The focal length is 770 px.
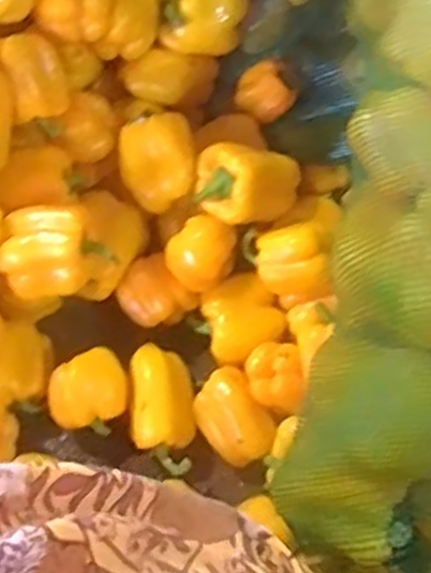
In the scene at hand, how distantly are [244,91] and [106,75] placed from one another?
17.0cm

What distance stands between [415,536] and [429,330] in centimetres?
16.8

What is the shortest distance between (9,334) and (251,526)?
52.8cm

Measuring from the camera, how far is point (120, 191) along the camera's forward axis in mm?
893

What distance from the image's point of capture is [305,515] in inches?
26.37

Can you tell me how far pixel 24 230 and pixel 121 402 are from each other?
20.8 cm

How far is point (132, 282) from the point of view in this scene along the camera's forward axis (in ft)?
2.778

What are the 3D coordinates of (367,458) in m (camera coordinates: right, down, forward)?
(0.118, 0.132, 0.615)

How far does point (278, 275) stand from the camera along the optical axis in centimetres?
80.7

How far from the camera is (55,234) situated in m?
0.755

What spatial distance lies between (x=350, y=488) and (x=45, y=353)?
0.389 meters

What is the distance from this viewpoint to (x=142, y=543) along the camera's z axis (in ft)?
0.857

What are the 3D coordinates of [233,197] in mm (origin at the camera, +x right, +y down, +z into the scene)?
(19, -93, 799)

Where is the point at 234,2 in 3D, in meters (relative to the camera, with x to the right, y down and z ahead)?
(0.021, -0.330, 0.862)

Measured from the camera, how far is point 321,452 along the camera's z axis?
0.647 meters

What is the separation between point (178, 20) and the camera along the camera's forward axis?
847mm

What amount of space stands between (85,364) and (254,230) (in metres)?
0.225

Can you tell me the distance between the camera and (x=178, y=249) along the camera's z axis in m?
0.819
